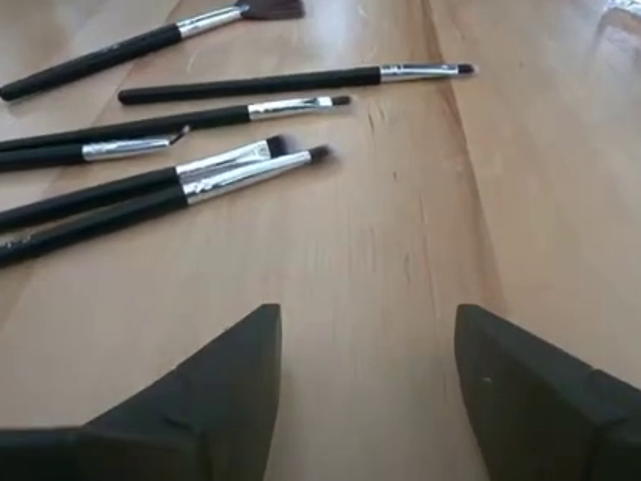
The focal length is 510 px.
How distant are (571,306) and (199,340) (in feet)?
0.288

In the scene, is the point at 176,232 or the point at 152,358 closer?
the point at 152,358

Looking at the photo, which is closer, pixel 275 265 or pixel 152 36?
pixel 275 265

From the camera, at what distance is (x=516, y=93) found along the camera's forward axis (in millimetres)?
188

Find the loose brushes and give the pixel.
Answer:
(107, 152)

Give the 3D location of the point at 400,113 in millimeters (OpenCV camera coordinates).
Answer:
(29, -46, 184)

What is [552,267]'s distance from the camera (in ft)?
0.418

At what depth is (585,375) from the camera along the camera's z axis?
0.073 metres

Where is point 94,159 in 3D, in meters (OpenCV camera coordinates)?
(-0.080, -0.029, 0.180)

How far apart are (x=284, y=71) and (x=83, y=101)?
0.084 meters

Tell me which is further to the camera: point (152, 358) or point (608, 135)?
point (608, 135)

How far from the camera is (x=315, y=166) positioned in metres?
0.166

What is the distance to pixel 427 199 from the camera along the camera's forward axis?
0.150 meters

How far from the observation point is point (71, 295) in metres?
0.135

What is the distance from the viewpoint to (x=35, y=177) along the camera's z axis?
6.90 inches

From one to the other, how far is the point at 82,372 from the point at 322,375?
0.183 feet

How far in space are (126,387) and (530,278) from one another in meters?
0.099

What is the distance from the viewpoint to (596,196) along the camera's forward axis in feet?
0.474
